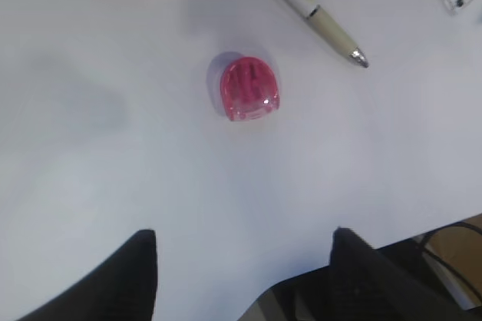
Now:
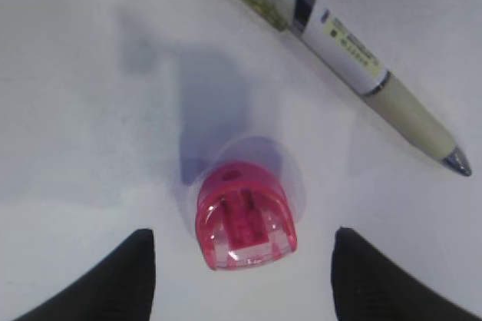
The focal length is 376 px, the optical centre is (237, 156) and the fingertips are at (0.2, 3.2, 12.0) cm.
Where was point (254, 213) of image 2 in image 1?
[255, 80]
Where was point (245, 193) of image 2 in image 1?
[251, 66]
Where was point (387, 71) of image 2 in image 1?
[317, 4]
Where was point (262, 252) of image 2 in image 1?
[260, 106]
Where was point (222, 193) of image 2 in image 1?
[238, 64]
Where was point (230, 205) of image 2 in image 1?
[242, 73]
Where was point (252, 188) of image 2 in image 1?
[254, 62]
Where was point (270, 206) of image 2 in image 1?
[264, 74]
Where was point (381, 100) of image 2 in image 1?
[315, 19]
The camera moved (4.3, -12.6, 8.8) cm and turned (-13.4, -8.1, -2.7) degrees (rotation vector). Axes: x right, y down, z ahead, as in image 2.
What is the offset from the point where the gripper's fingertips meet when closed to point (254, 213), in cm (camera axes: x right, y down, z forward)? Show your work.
In image 1: (255, 80)
Lens distortion: small
Without the rotation = (255, 80) rotated by (13.4, 8.1, 2.7) degrees = (319, -18)
Shift in y = -18 - 213 = -231 px
Pixels from centre = -18 - 156 = -174 px
Depth = (focal length · move down - pixels from centre · move ahead) / shift = (376 · (-12.6) - (-174) · 8.8) / (-231) = (-4737.6 - (-1531.2)) / (-231) = -3206.4 / (-231) = 13.9 cm
Right of the camera = (x - centre x) · depth / focal length = (254 - 237) · 13.9 / 376 = 0.6 cm
Down from the camera = (y - centre y) · depth / focal length = (213 - 156) · 13.9 / 376 = 2.1 cm
From the fingertips = (right, down, depth) - fingertips = (0.6, 2.1, 13.9) - (0.2, 3.2, 12.0) = (0.4, -1.1, 1.9) cm
If I closed now, would that point be between the fingertips? no
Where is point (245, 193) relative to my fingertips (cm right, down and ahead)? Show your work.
In image 1: (251, 66)
Lens distortion: small
Without the rotation = (251, 66) rotated by (13.4, 8.1, 2.7) degrees = (316, -35)
Shift in y = -35 - 193 = -228 px
Pixels from centre = -35 - 156 = -191 px
Depth = (focal length · move down - pixels from centre · move ahead) / shift = (376 · (-12.6) - (-191) · 8.8) / (-228) = (-4737.6 - (-1680.8)) / (-228) = -3056.8 / (-228) = 13.4 cm
Right of the camera = (x - centre x) · depth / focal length = (245 - 237) · 13.4 / 376 = 0.3 cm
Down from the camera = (y - centre y) · depth / focal length = (193 - 156) · 13.4 / 376 = 1.3 cm
From the fingertips = (right, down, depth) - fingertips = (0.3, 1.3, 13.4) - (0.2, 3.2, 12.0) = (0.1, -1.9, 1.4) cm
If I closed now, would that point be between the fingertips? no
